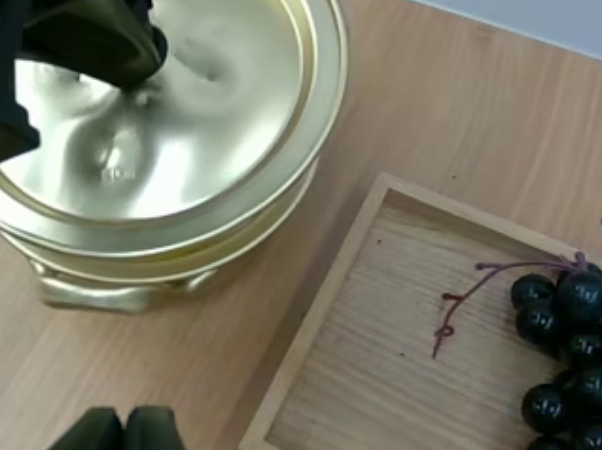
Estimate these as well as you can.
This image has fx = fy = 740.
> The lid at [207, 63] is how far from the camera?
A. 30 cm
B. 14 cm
A
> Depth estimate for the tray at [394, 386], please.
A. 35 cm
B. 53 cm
A
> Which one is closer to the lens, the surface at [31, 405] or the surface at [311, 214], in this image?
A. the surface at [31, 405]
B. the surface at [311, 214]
A
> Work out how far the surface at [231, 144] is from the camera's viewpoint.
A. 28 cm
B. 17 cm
A
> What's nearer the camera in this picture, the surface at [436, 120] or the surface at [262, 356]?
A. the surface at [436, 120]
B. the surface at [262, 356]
B
